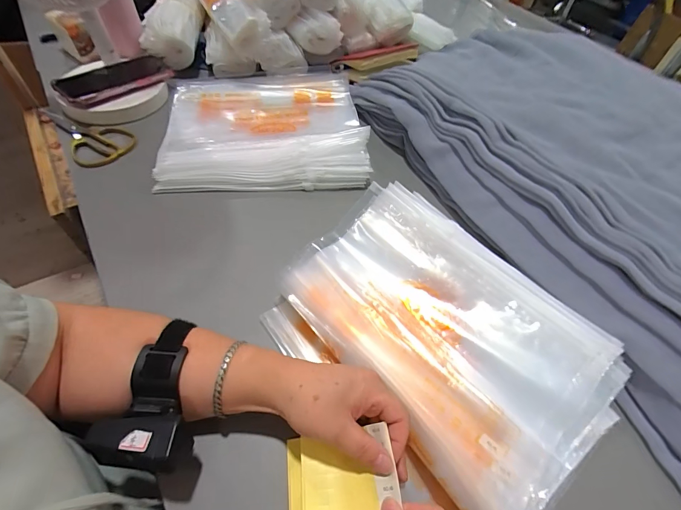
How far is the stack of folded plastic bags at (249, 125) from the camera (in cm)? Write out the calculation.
Edge pixels: (162, 139), (369, 136)
Physical size parallel to the image plane ~ 33.5 cm
Size in the image = sqrt((369 - 162)**2 + (139 - 136)**2) = 207 px
Focal length ~ 350 px
Distance = focal length * physical size / size in the image = 350 * 33.5 / 207 = 56.6 cm
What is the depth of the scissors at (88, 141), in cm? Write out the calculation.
Edge pixels: (38, 113), (137, 140)
Physical size parallel to the image plane ~ 16.3 cm
Size in the image = sqrt((137 - 38)**2 + (140 - 113)**2) = 103 px
Distance = focal length * physical size / size in the image = 350 * 16.3 / 103 = 55.4 cm
